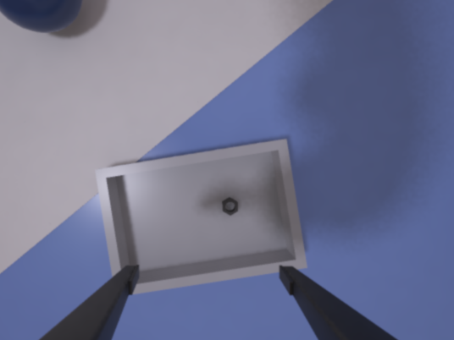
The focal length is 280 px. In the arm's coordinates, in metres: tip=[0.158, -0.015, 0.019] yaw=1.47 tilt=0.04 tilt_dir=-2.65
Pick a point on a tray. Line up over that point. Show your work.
Tray: pixel (193, 220)
Where the gripper would land: (205, 220)
Error right in the picture ≈ -0.010 m
Error up in the picture ≈ -0.001 m
Picture right, in the arm's axes = (cos(yaw), sin(yaw)) = (cos(1.47), sin(1.47)) = (0.101, 0.995)
Picture up, in the arm's axes = (-sin(yaw), cos(yaw)) = (-0.995, 0.101)
Move = error right × picture right + error up × picture up = -0.010 × (0.101, 0.995) + (-0.001) × (-0.995, 0.101) = (0.000, -0.010) m
Goal = tip + move = (0.158, -0.015) + (0.000, -0.010) = (0.158, -0.025) m
Distance to move = √(0.000² + (-0.010)²) = 0.010 m
Lined up before the move (within 0.02 m)? 0.010 < 0.02, so yes
